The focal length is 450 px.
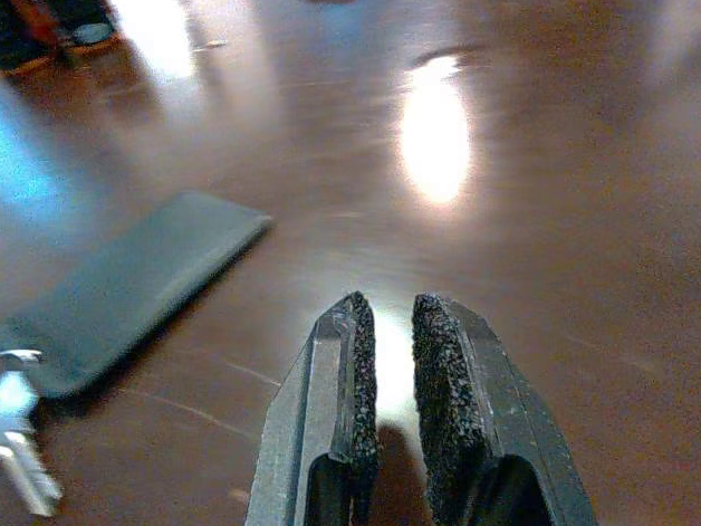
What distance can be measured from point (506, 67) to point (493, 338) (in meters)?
0.227

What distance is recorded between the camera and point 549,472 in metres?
0.063

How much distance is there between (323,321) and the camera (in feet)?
0.297

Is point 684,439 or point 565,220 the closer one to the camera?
point 684,439

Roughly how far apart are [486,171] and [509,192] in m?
0.018

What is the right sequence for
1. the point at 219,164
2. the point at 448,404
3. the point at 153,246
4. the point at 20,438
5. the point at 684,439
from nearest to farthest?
the point at 448,404 → the point at 684,439 → the point at 20,438 → the point at 153,246 → the point at 219,164

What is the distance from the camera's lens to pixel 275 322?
151mm

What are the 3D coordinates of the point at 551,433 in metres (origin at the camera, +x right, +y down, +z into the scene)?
(0.030, 0.026, 0.068)

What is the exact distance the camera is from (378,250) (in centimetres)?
16.7

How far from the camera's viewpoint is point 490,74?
259 mm

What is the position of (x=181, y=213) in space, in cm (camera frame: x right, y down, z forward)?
(-7.8, -2.3, 21.0)

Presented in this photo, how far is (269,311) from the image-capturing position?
0.155m

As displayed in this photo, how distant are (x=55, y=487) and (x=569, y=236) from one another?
0.561 ft

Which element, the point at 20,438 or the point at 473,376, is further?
the point at 20,438

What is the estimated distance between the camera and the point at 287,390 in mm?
78

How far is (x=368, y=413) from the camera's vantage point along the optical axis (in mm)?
72

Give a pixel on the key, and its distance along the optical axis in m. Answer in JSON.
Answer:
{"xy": [21, 458], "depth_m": 0.131}

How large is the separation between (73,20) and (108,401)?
49.0 cm
